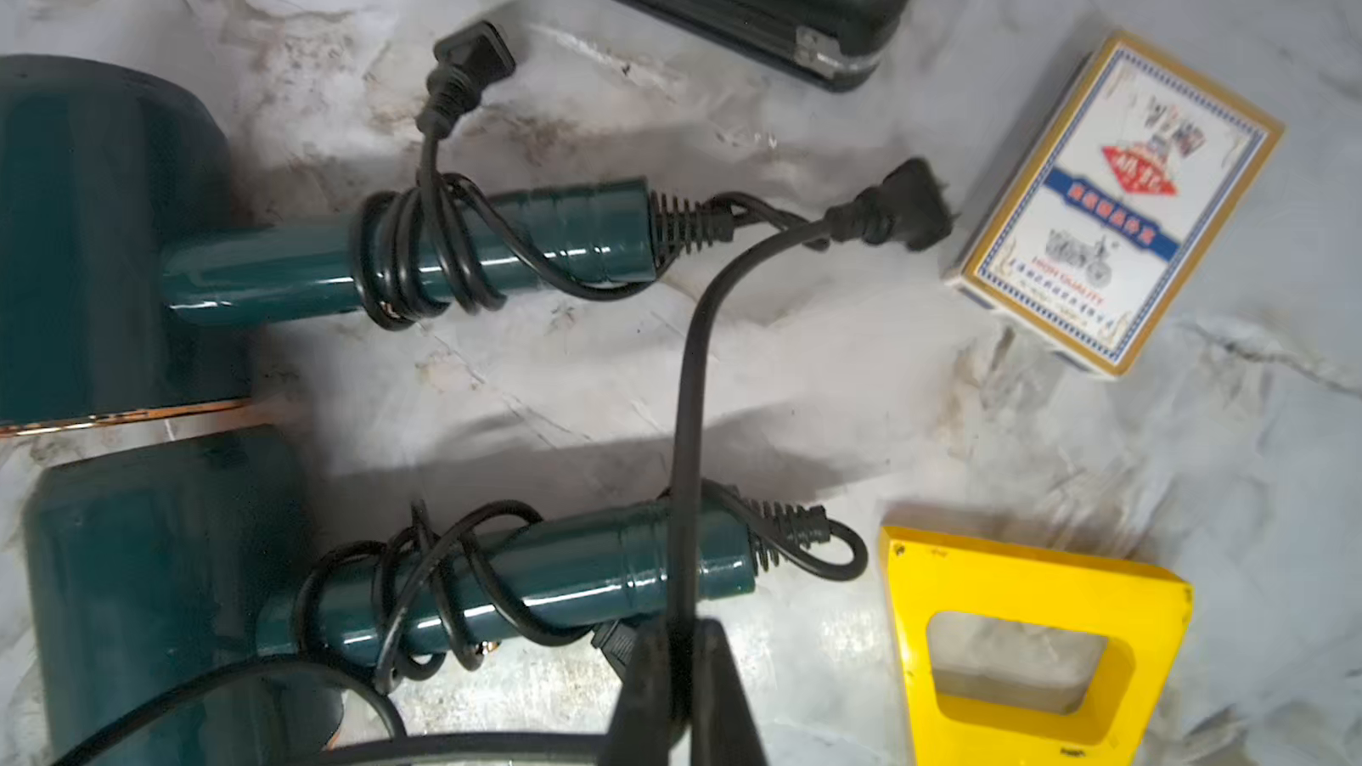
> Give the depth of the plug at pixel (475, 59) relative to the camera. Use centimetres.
Approx. 19.9 cm.
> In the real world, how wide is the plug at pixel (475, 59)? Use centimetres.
Approx. 2.5 cm.
